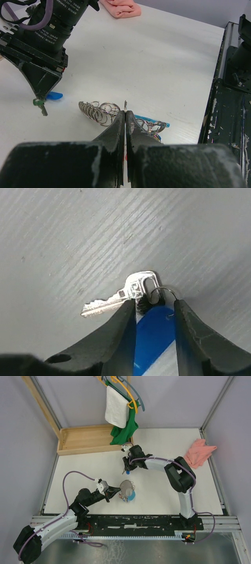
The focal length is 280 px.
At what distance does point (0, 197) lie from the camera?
0.181 m

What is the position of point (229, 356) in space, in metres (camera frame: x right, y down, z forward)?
(0.029, 0.020, 0.074)

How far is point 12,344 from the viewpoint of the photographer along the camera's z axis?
200 millimetres

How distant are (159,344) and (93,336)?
2.69 inches

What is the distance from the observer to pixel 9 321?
0.646 feet

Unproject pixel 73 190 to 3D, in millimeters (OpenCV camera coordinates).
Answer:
(-30, -53, 164)

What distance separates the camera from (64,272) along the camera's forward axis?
176 millimetres

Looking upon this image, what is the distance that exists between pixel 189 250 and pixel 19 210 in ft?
0.354

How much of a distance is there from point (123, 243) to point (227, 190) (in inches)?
2.49

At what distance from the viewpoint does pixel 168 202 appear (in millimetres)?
147

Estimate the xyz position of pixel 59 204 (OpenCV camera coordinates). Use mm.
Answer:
(-38, -46, 169)

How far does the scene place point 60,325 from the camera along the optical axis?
184 millimetres

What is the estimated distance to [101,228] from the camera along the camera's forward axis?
163 mm

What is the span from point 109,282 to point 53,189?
6.3cm

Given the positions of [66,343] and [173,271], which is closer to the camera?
[173,271]

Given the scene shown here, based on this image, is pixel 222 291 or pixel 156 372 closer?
pixel 222 291

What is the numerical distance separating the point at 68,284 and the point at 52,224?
0.038m

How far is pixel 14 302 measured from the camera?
19.3cm

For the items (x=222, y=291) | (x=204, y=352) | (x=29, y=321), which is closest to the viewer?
(x=204, y=352)

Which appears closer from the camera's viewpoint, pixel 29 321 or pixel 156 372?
pixel 156 372

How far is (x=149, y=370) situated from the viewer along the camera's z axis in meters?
0.169

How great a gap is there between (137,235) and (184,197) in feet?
0.108

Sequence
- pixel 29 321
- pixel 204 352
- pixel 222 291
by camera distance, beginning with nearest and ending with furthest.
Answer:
pixel 204 352, pixel 222 291, pixel 29 321
